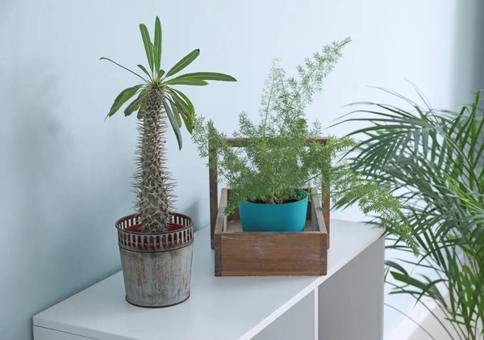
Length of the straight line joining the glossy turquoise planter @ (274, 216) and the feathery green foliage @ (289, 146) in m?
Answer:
0.17
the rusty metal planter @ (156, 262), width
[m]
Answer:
0.14
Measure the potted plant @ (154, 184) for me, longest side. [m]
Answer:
0.57
